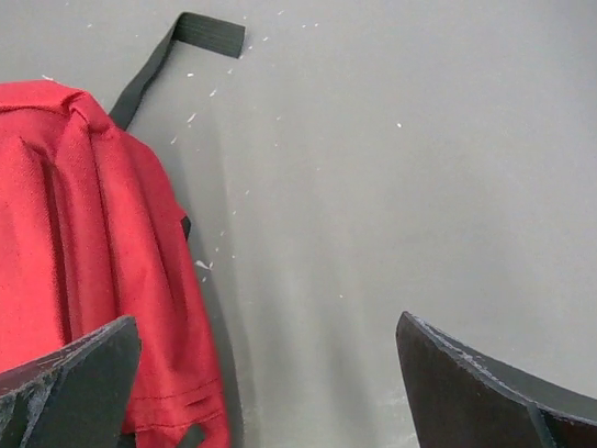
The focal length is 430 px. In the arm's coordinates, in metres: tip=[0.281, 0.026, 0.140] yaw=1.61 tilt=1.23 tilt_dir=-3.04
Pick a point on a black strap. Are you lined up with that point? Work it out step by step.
Black strap: pixel (209, 34)
Where the gripper would land if lowered vertically: (308, 368)
Error right in the picture ~ -0.073 m
Error up in the picture ~ 0.270 m
Picture right, in the arm's axes = (cos(yaw), sin(yaw)) = (cos(1.61), sin(1.61)) = (-0.039, 0.999)
Picture up, in the arm's axes = (-sin(yaw), cos(yaw)) = (-0.999, -0.039)
Move = error right * picture right + error up * picture up = -0.073 * (-0.039, 0.999) + 0.270 * (-0.999, -0.039) = (-0.267, -0.083) m
Target = tip + move = (0.281, 0.026) + (-0.267, -0.083) = (0.014, -0.057) m
Distance to move = sqrt((-0.267)**2 + (-0.083)**2) = 0.280 m
Lined up (within 0.02 m)? 0.280 >= 0.02, so no
